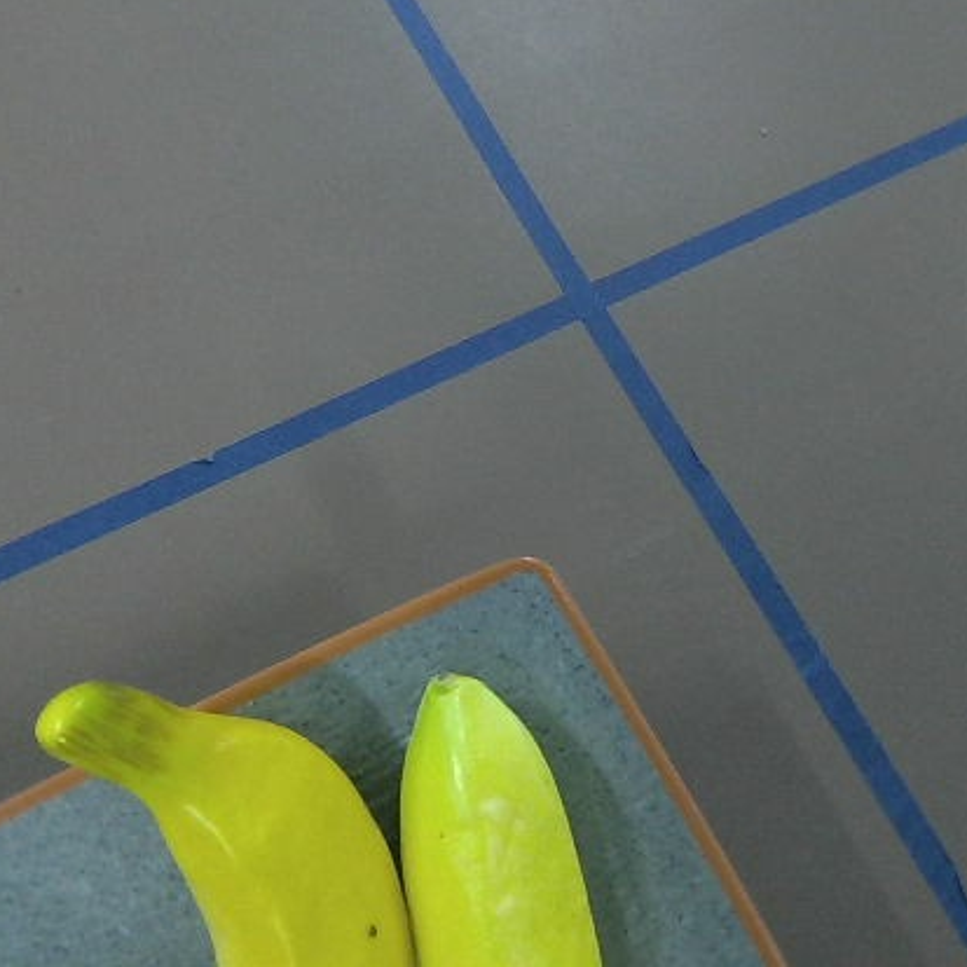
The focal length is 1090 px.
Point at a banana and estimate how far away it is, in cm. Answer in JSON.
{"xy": [275, 839], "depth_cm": 21.7}
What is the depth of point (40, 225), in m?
0.36
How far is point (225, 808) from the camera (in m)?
0.21
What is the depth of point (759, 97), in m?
0.41
